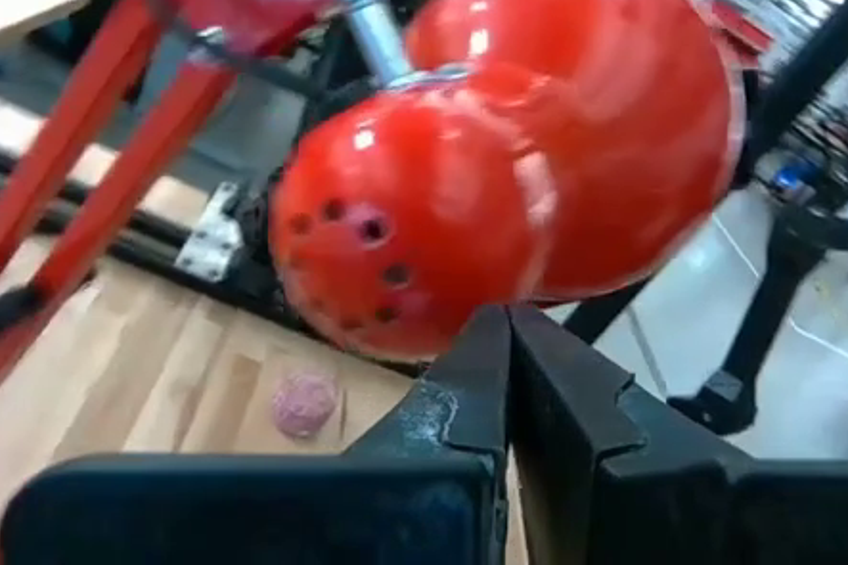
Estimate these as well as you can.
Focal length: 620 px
Operator: How wide does the hand have to open to take the pink ball? Reply in plain English.
Robot: Around 2.2 inches across.
Operator: Give me the depth of the pink ball. Reply in plain English.
Robot: 23.3 inches or so.
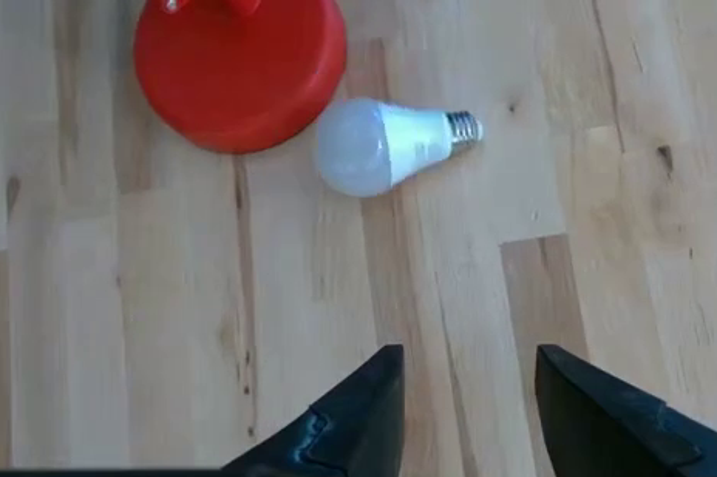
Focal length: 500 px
Operator: How wide does the hand have to open to take the lightbulb? Reply in plain English.
Robot: Around 1.8 inches across.
Operator: Give me the depth of the lightbulb. Reply in plain English.
Robot: 11.2 inches or so.
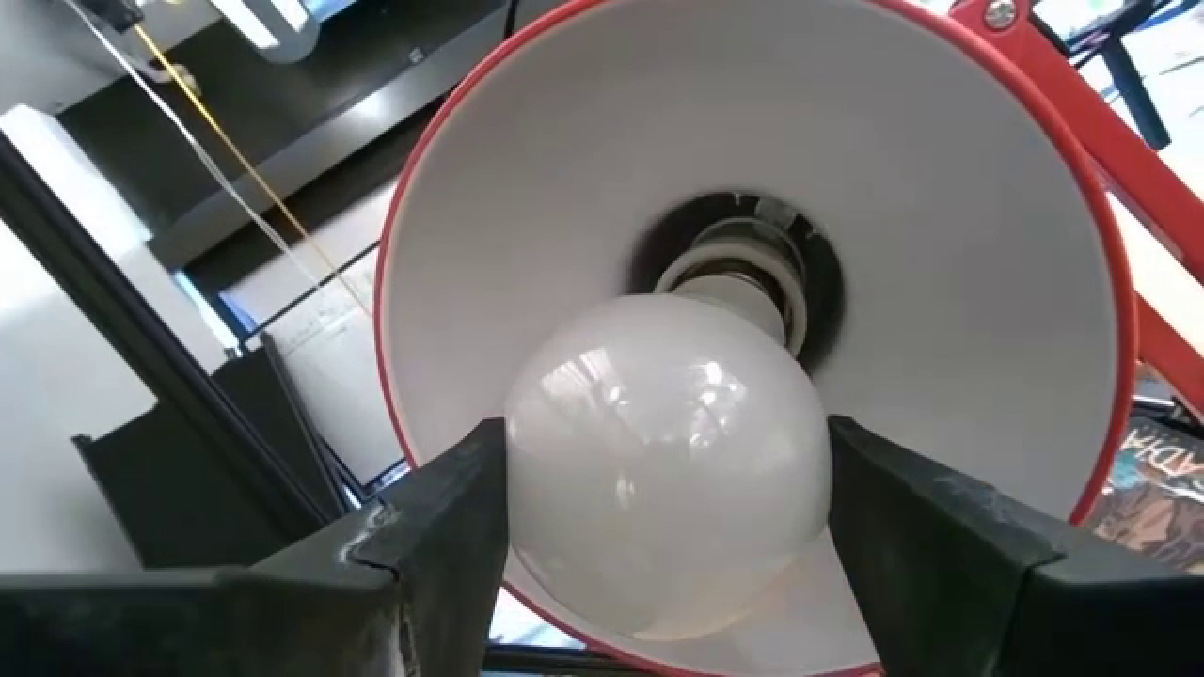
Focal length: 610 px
Operator: How wide does the hand have to open to take the white lightbulb? Reply in plain English.
Robot: Around 2.0 inches across.
Operator: Give me the depth of the shade. Reply in plain English.
Robot: 5.7 inches or so.
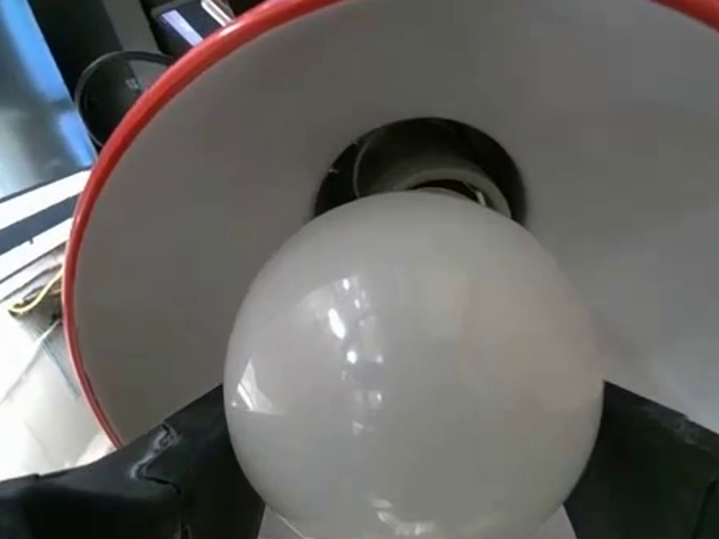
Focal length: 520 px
Operator: Give me the depth of the lightbulb. Reply in plain English.
Robot: 2.6 inches or so.
